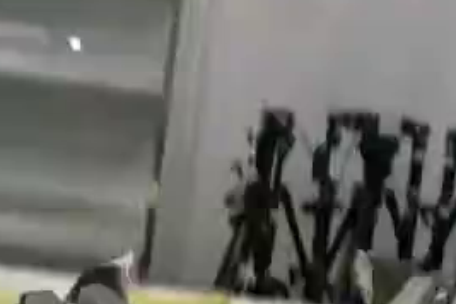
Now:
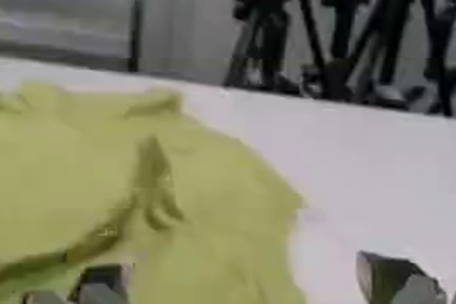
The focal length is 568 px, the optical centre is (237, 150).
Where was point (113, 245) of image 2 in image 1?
out of view
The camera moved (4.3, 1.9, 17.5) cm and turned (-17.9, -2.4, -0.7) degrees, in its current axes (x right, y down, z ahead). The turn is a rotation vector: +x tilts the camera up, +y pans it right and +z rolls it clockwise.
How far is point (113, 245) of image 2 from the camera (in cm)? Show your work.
Match in image 1: out of view, so can't triangulate
Depth ≈ 31.2 cm
